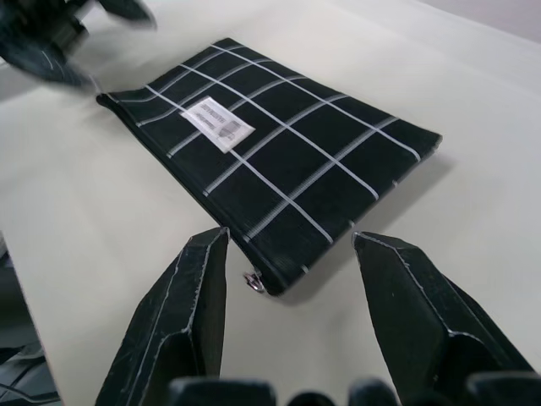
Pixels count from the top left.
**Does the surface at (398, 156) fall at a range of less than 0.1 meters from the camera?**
No.

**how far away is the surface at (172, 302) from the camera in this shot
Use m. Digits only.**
0.063

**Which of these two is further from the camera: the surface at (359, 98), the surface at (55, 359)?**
surface at (359, 98)

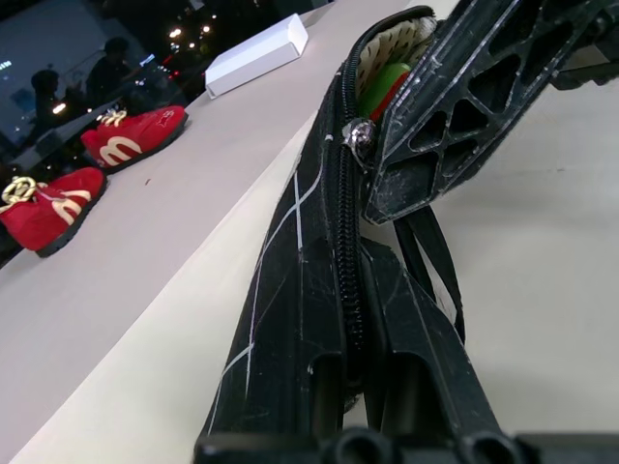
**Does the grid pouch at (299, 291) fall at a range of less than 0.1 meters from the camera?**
Yes.

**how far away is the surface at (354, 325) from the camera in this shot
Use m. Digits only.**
0.070

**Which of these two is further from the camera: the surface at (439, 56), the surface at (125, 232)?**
surface at (125, 232)

